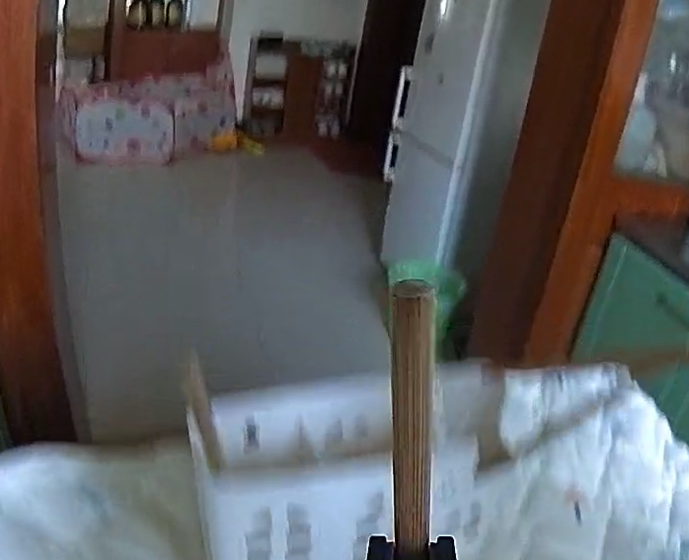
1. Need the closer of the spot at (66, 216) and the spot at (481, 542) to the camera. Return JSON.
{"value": "spot at (481, 542)"}
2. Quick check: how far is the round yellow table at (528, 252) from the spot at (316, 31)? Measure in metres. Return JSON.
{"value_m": null}
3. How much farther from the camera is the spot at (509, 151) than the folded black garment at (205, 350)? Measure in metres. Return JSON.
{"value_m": null}
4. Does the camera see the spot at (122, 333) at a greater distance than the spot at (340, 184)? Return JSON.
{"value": false}
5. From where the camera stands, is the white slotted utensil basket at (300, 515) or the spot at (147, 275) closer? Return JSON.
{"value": "white slotted utensil basket at (300, 515)"}
